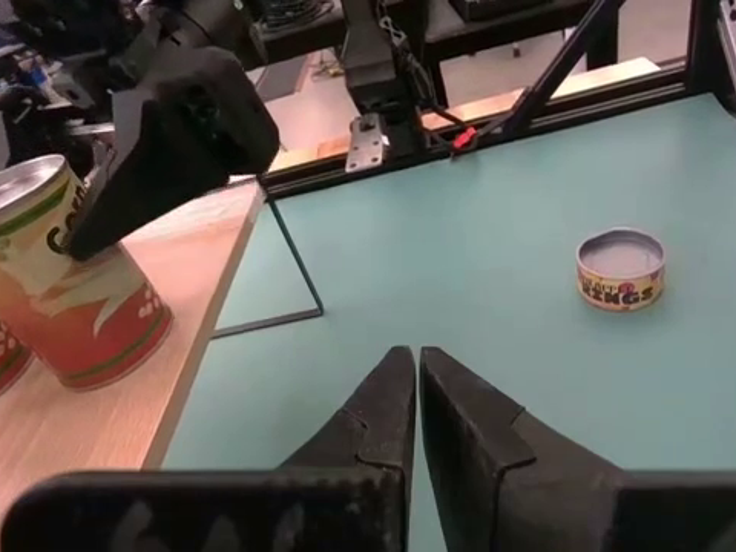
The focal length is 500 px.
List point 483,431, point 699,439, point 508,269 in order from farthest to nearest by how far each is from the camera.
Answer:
point 508,269 → point 699,439 → point 483,431

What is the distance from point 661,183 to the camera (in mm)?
480

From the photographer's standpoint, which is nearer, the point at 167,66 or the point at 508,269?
the point at 167,66

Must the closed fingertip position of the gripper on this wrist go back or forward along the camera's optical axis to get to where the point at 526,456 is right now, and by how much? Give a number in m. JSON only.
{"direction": "back", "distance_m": 0.049}

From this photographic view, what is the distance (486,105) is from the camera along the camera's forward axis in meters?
0.73

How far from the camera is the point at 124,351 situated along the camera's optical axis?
25.4 cm

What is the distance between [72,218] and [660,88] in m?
0.67

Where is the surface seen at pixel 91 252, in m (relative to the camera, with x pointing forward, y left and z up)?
(0.222, 0.124, 0.011)

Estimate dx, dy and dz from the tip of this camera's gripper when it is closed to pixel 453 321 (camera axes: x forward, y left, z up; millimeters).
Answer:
(311, -61, -18)

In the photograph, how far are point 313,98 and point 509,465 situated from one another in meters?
3.77

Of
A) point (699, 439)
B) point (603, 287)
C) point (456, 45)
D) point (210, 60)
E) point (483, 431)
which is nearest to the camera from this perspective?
point (483, 431)

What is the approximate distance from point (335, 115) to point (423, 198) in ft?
9.09

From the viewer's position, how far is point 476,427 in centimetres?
6.8

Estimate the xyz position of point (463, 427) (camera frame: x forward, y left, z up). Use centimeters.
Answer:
(7.0, -1.3, -2.1)

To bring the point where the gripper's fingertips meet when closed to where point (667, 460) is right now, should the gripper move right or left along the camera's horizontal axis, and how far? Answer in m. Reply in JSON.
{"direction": "right", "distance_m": 0.163}

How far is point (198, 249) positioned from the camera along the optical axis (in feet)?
1.10

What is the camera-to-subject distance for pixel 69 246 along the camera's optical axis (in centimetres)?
21.8

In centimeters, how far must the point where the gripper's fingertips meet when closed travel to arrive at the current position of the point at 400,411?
3.7

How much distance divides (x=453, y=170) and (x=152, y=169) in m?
0.44

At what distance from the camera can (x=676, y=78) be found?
23.90 inches

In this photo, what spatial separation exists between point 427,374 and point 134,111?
0.20 meters

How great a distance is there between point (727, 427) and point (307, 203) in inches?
20.13

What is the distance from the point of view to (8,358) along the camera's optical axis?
0.898 feet

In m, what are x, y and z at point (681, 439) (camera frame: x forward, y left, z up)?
(0.291, -0.186, -0.097)

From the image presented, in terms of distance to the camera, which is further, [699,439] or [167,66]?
[699,439]

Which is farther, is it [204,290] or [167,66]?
[204,290]

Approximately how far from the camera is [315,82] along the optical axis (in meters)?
3.80
